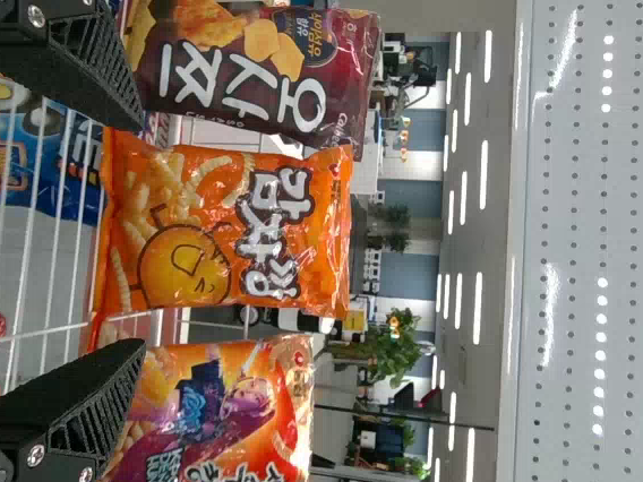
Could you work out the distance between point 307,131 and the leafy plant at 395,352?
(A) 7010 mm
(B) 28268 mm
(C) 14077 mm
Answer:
A
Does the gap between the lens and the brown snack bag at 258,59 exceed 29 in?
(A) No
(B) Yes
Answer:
A
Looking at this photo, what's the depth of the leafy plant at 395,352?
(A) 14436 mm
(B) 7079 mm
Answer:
B
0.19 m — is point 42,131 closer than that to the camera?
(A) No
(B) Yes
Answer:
A
